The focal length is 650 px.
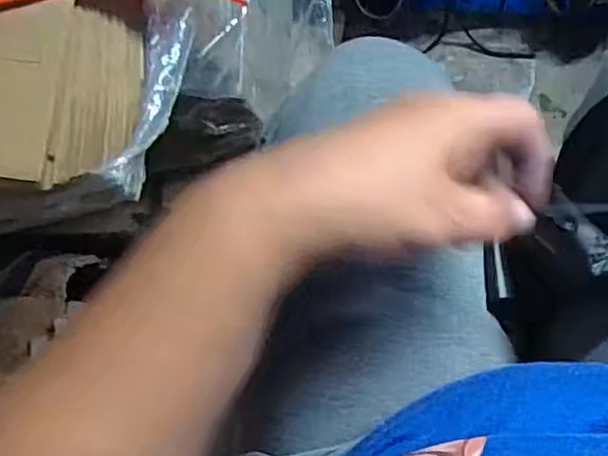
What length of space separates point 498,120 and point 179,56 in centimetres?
20.8

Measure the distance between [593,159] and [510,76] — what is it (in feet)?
1.388

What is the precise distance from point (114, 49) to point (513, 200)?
24.0 cm

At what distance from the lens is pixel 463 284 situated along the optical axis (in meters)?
0.360

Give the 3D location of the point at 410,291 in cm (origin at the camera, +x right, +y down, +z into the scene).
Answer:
(5.8, 3.4, 34.2)

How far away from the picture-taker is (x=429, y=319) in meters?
0.343

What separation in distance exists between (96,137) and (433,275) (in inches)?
7.81

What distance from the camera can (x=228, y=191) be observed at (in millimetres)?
247

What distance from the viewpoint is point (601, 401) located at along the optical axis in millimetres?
260

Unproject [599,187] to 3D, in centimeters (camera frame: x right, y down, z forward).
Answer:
(17.5, -2.4, 36.5)

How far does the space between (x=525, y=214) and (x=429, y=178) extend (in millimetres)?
60

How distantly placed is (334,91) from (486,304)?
15.1 cm

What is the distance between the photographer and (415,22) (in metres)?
0.792

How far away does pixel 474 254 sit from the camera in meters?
0.369

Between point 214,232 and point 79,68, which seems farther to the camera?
point 79,68

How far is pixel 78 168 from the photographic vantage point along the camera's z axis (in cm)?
37.8

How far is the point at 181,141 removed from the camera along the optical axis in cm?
52.1

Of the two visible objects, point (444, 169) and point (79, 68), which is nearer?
point (444, 169)

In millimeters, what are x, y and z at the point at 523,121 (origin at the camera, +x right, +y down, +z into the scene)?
(93, -45, 268)

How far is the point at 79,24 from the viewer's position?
37.5 centimetres
